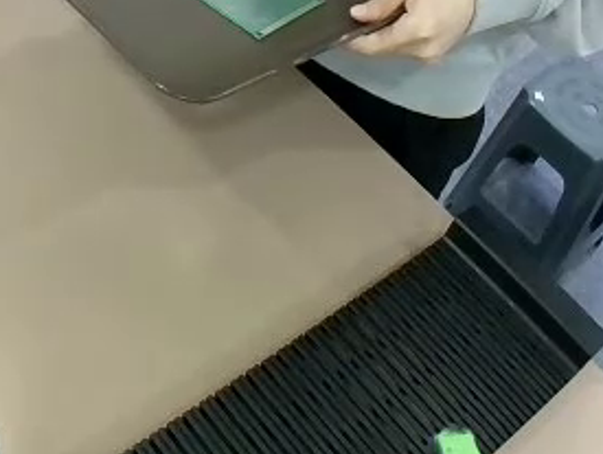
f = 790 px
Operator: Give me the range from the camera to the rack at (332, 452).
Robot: ~23.7 inches
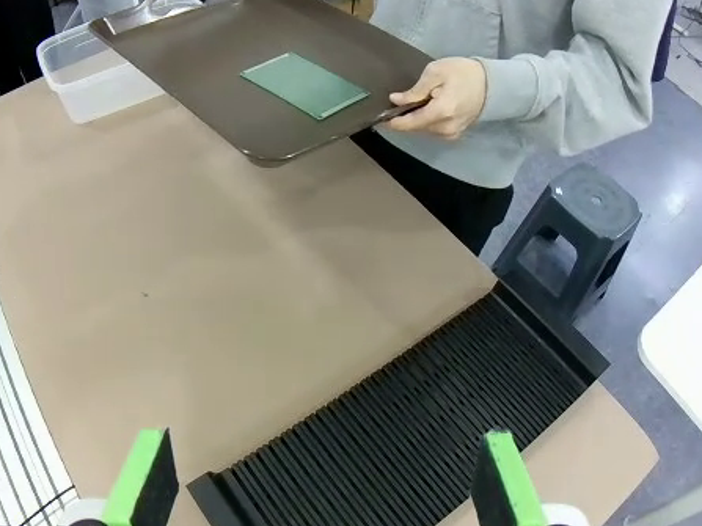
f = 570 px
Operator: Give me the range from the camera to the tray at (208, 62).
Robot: ~26.5 inches
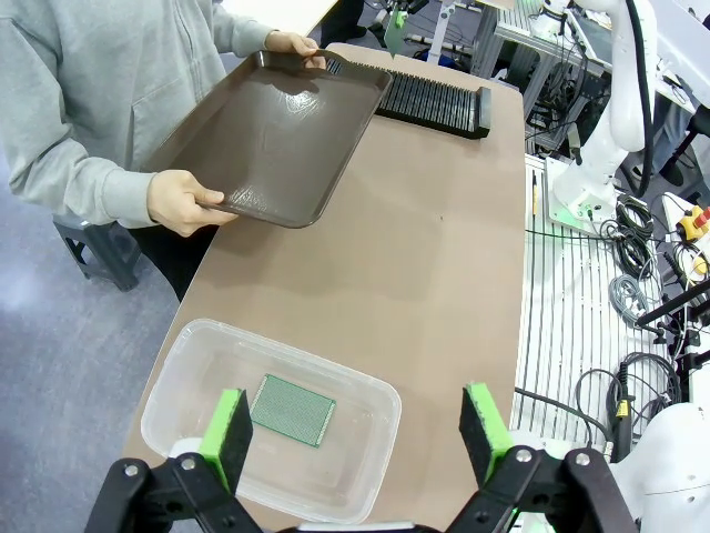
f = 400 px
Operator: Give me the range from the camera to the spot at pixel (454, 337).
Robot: ~26.4 inches
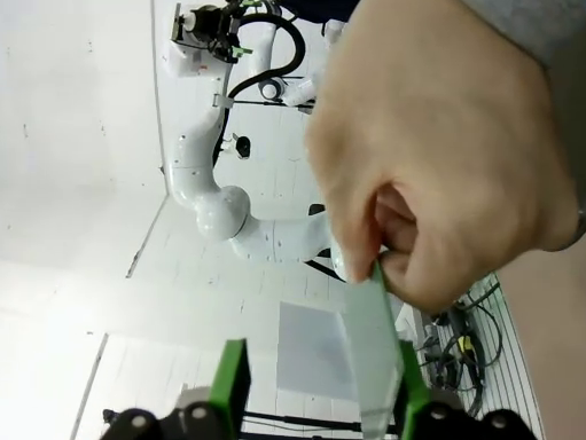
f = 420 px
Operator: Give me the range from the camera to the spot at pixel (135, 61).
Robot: ~116.0 inches
